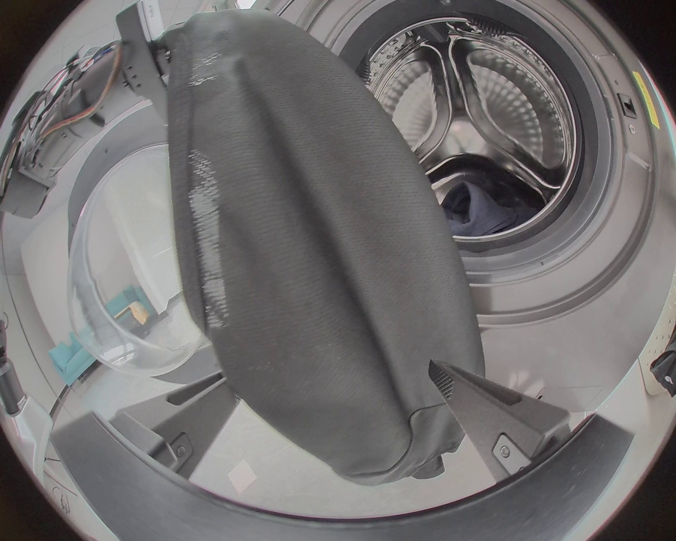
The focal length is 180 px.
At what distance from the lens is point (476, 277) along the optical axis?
0.172 metres

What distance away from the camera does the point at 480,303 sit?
0.619 feet

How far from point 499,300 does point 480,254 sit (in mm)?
62

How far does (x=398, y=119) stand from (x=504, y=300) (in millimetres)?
453

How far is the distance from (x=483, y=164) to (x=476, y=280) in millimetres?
304

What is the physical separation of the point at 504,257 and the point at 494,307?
7.1 centimetres

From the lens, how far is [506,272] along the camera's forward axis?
0.479 feet

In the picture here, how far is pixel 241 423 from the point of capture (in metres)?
0.347

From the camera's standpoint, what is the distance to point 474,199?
230 millimetres

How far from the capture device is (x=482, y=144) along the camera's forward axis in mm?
268

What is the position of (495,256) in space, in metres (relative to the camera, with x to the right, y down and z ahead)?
(0.163, -0.015, 0.153)

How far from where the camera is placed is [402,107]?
33.5cm

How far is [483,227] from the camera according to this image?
0.243m

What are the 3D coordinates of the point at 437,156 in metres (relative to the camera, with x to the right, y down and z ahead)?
(0.224, -0.259, 0.340)

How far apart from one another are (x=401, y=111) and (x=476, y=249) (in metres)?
0.386

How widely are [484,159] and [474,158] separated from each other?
2.2 centimetres

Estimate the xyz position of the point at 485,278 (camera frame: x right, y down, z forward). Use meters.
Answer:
(0.161, 0.009, 0.166)

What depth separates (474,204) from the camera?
8.98 inches
